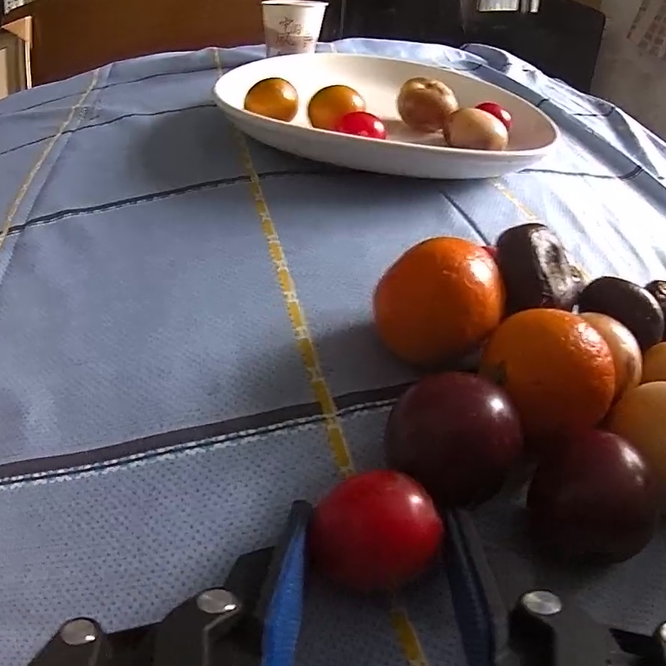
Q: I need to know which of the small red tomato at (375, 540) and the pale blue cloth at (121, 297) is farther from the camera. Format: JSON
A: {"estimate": "pale blue cloth"}
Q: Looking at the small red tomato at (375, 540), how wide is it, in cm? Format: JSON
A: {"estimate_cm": 3.2}
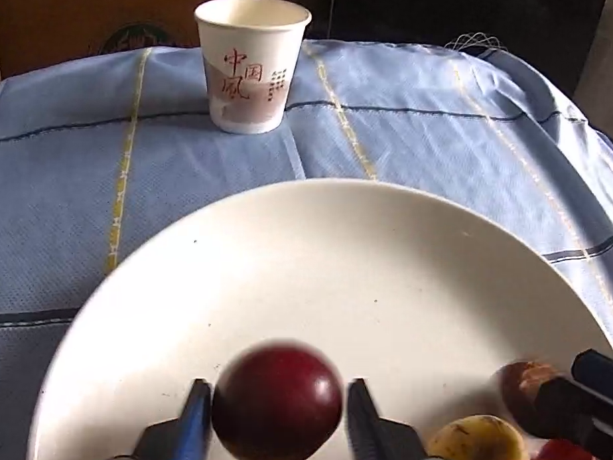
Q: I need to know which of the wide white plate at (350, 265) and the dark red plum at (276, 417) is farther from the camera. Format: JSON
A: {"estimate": "wide white plate"}
